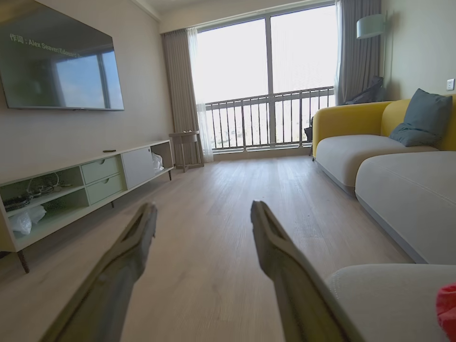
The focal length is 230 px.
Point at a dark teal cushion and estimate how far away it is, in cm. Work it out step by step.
Position in the image: (423, 116)
Opposite edges: (410, 146), (437, 94)
Size in pixels = √((437 - 410)² + (146 - 94)²) = 59 px
Actual size ≈ 32.6 cm
Depth = focal length · actual size / size in pixels = 230 · 32.6 / 59 = 127.1 cm
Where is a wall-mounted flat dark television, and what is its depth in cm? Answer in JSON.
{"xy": [54, 57], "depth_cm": 161.7}
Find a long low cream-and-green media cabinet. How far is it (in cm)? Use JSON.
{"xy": [88, 185], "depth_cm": 155.5}
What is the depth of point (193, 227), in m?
1.497
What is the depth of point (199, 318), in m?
0.800
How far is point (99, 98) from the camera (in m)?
2.026
